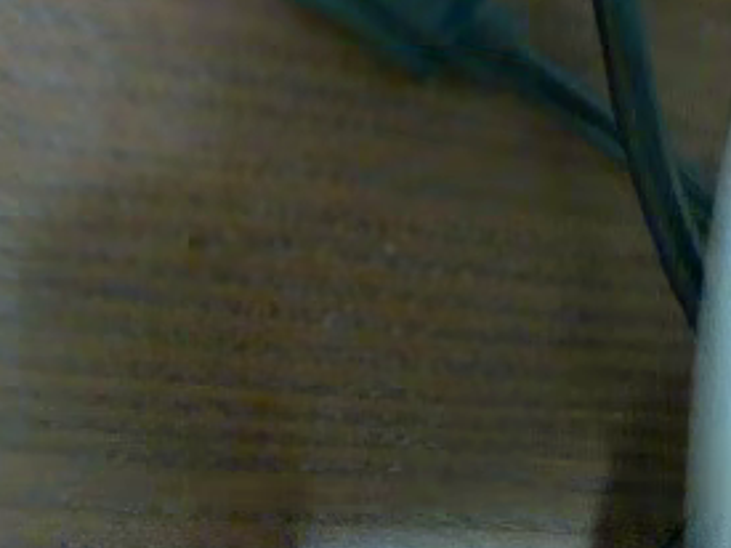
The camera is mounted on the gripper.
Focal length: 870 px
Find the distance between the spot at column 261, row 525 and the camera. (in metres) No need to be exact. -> 0.10
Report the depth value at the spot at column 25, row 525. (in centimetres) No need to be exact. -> 10
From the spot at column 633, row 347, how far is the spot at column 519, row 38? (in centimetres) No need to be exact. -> 4
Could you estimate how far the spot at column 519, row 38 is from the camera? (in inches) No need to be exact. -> 4
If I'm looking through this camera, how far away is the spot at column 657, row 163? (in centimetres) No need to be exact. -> 10
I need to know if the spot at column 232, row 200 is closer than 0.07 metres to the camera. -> No.
